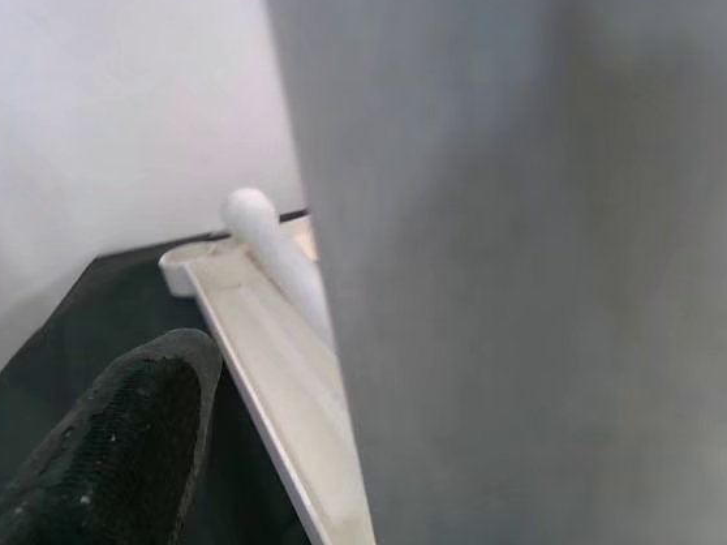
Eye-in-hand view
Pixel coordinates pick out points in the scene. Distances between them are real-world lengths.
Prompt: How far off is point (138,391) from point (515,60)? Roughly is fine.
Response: I get 0.10m.

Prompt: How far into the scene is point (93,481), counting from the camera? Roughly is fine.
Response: Its depth is about 0.06m.

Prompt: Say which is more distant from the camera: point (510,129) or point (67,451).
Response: It's point (510,129).

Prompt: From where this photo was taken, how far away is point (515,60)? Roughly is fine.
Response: Looks like 0.11m.

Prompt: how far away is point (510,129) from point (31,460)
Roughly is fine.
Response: ~0.10m

